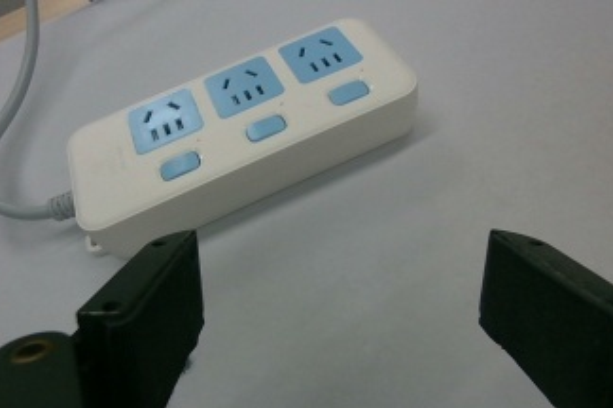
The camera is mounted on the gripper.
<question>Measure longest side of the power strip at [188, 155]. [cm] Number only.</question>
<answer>16.3</answer>
